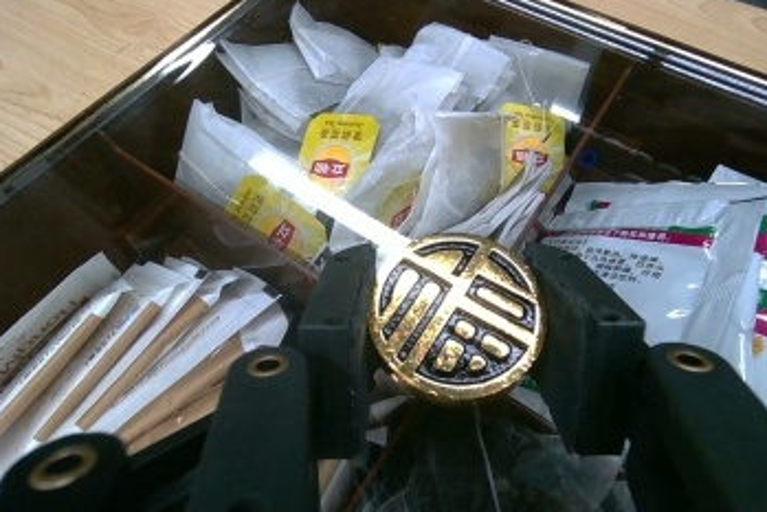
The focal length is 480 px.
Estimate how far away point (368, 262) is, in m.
0.093
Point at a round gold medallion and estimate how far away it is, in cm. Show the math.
Position in the image: (456, 313)
Edges: (457, 236), (457, 401)
Span in pixels = 401 - 236 = 165 px
Actual span ≈ 3.0 cm
Depth = focal length * actual span / span in pixels = 480 * 3.0 / 165 = 8.7 cm
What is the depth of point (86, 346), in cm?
13.3
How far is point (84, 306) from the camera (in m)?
0.137
